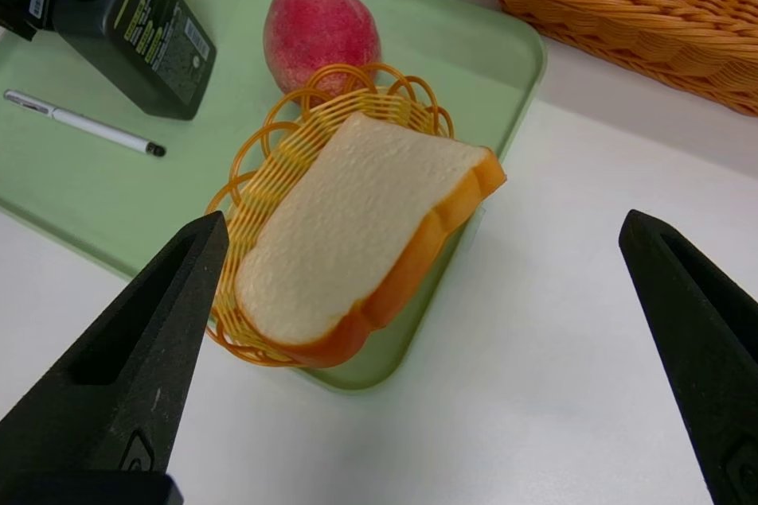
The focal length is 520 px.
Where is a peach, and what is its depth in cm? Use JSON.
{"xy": [318, 26], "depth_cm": 28.9}
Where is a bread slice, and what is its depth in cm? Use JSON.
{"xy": [396, 184], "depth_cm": 25.3}
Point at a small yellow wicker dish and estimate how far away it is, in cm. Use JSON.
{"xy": [255, 192], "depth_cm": 29.8}
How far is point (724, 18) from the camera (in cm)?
24.3
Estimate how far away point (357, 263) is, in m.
0.239
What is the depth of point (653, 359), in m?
0.290
